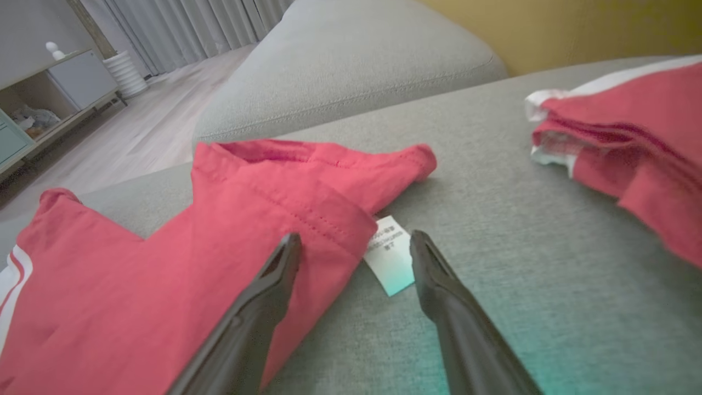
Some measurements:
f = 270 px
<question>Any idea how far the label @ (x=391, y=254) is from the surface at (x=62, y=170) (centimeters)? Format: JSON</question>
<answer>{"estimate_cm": 230.0}</answer>
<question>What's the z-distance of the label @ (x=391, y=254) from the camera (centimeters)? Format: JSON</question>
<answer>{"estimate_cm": 12.9}</answer>
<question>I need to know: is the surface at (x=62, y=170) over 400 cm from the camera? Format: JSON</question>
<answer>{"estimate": false}</answer>
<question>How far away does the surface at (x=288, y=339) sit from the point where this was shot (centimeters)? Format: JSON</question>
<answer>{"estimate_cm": 9.9}</answer>
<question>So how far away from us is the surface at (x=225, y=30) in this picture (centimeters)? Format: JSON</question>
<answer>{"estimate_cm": 285.0}</answer>
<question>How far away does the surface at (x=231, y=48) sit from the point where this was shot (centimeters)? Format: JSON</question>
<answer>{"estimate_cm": 296.2}</answer>
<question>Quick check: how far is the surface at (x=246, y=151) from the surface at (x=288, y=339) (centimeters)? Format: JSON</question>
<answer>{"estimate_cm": 13.3}</answer>
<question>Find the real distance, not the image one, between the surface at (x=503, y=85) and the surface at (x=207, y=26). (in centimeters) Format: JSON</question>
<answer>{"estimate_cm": 361.5}</answer>
